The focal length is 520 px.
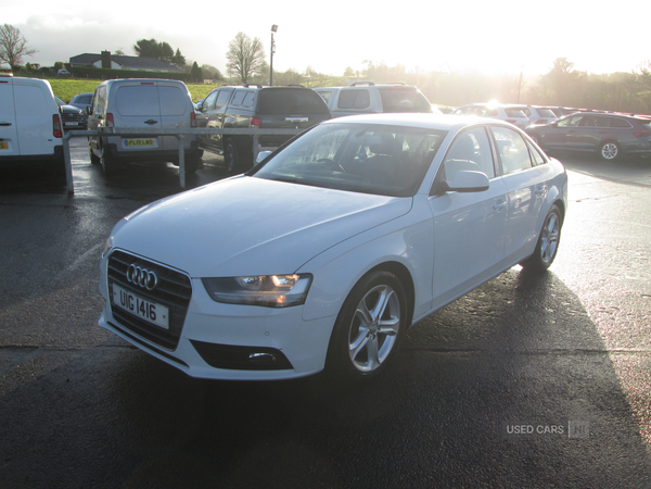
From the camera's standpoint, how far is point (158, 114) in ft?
34.7

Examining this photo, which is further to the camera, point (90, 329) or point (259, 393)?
point (90, 329)

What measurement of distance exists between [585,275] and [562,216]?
0.67 meters

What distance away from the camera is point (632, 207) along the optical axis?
919 cm

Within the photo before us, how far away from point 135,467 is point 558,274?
14.9 ft

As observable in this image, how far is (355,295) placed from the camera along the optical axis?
2.90 meters

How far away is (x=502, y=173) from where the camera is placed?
4.45 metres

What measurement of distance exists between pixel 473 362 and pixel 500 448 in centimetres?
95

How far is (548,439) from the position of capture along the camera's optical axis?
2.77 metres

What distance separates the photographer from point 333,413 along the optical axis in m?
2.92

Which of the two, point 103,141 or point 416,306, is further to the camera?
point 103,141

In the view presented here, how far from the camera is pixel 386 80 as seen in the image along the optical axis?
67938 millimetres

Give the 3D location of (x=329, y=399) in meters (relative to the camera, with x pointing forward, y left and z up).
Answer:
(3.07, -0.02, -0.91)

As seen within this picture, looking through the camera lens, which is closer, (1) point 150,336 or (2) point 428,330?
(1) point 150,336

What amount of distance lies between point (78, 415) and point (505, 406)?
240 cm

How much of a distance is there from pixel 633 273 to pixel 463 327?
2.60 metres

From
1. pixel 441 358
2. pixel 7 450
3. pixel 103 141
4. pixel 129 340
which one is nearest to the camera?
pixel 7 450

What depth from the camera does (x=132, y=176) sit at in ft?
37.7

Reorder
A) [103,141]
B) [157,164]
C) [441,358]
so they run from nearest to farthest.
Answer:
1. [441,358]
2. [103,141]
3. [157,164]

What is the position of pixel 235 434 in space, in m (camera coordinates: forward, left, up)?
(2.72, 0.47, -0.98)

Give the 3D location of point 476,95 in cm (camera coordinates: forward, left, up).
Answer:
(5772, -1670, 1646)

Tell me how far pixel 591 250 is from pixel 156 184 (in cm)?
790

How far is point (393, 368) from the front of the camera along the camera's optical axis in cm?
346
